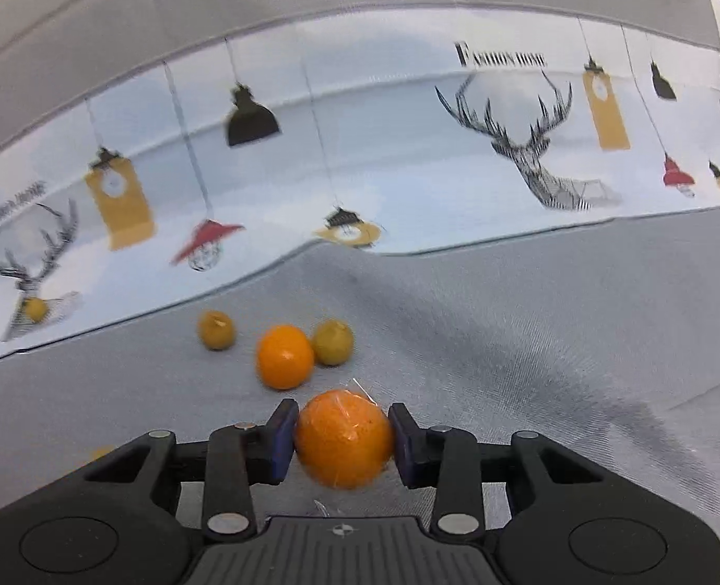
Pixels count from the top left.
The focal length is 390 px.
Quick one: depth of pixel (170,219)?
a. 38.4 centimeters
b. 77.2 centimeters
a

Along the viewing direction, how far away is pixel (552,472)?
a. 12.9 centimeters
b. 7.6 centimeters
b

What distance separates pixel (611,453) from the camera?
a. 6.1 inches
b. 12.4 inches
a

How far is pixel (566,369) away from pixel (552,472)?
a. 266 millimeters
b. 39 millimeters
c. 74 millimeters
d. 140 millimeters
d

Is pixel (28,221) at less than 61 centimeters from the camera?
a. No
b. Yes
b

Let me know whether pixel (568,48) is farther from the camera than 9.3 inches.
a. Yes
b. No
a

